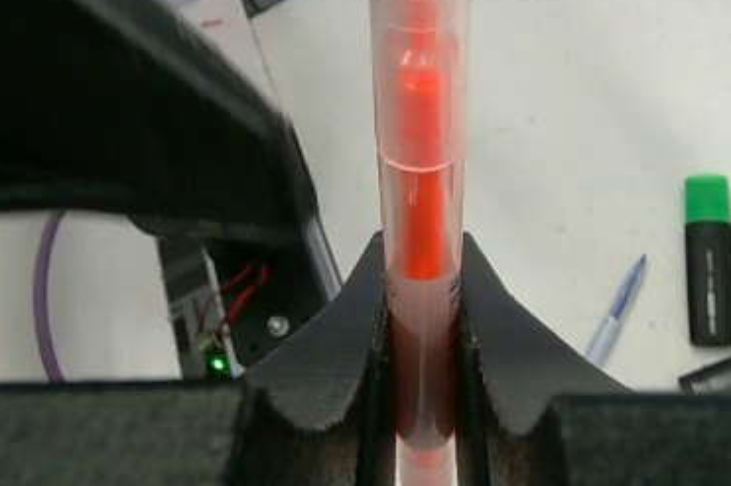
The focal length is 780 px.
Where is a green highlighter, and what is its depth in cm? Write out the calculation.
Location: (710, 237)
Edge pixels: (706, 176), (713, 347)
Span in the image = √((713 - 706)² + (347 - 176)²) = 171 px
Actual span ≈ 10.4 cm
Depth = focal length · actual span / span in the image = 780 · 10.4 / 171 = 47.4 cm
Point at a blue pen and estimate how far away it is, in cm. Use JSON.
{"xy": [601, 345], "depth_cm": 44.7}
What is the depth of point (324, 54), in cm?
67.0
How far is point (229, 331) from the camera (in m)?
0.52
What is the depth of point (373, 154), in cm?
58.9
